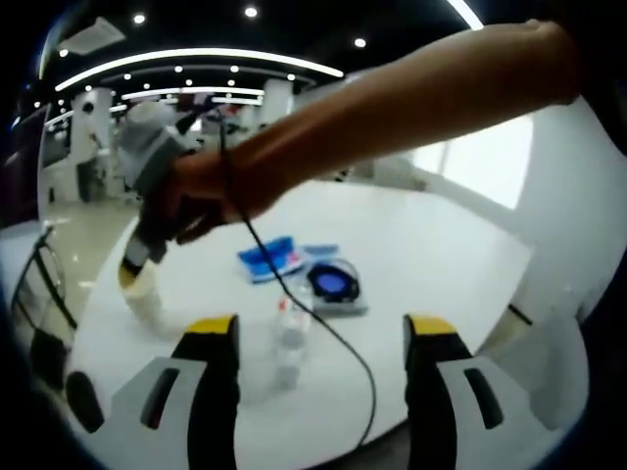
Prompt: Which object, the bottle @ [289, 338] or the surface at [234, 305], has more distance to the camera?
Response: the surface at [234, 305]

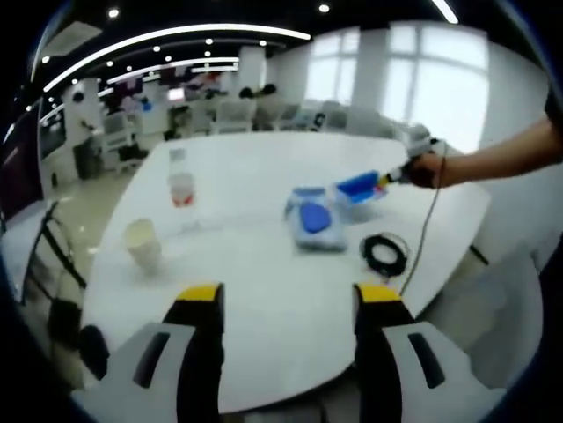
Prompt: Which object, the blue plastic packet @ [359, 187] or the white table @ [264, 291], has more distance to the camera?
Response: the blue plastic packet

